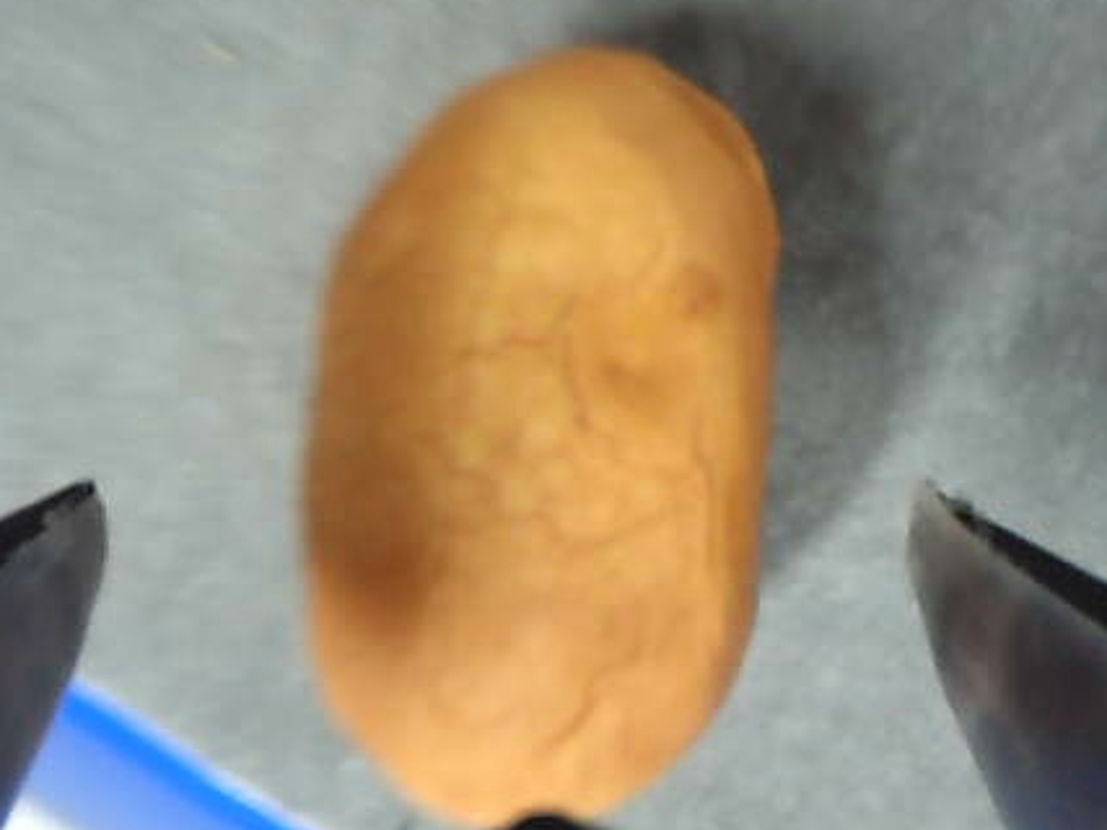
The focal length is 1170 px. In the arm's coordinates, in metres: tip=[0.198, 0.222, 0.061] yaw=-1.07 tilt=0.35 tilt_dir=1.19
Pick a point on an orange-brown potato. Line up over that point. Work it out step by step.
Orange-brown potato: at (548, 452)
Where the gripper would land: (540, 570)
Error right in the image: about 0.000 m
Error up in the image: about 0.013 m
Image right, in the arm's axes = (cos(yaw), sin(yaw)) = (cos(-1.07), sin(-1.07)) = (0.480, -0.877)
Image up, in the arm's axes = (-sin(yaw), cos(yaw)) = (0.877, 0.480)
Move = error right * image right + error up * image up = 0.000 * (0.480, -0.877) + 0.013 * (0.877, 0.480) = (0.011, 0.006) m
New position = tip + move = (0.198, 0.222) + (0.011, 0.006) = (0.209, 0.228) m
Distance to move = sqrt(0.011^2 + 0.006^2) = 0.013 m
Lined up to begin with (within 0.02 m)? 0.013 < 0.02, so yes
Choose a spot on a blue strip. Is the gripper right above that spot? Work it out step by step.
Blue strip: at (198, 787)
Where the gripper would land: (540, 570)
Error right in the image: about -0.071 m
Error up in the image: about -0.064 m
Image right, in the arm's axes = (cos(yaw), sin(yaw)) = (cos(-1.07), sin(-1.07)) = (0.480, -0.877)
Image up, in the arm's axes = (-sin(yaw), cos(yaw)) = (0.877, 0.480)
Move = error right * image right + error up * image up = -0.071 * (0.480, -0.877) + (-0.064) * (0.877, 0.480) = (-0.090, 0.032) m
New position = tip + move = (0.198, 0.222) + (-0.090, 0.032) = (0.108, 0.254) m
Distance to move = sqrt((-0.090)^2 + 0.032^2) = 0.096 m
Lined up (within 0.02 m)? 0.096 >= 0.02, so no
